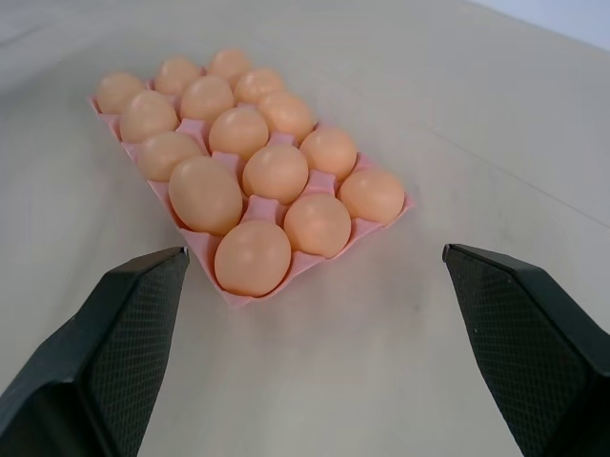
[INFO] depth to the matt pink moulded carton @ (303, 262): 8.1 inches
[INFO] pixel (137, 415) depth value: 2.7 inches
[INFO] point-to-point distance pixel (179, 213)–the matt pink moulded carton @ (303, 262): 3.2 inches
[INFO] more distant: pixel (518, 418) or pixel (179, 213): pixel (179, 213)
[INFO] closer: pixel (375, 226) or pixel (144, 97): pixel (375, 226)
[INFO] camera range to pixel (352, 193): 9.5 inches
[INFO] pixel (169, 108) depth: 11.1 inches
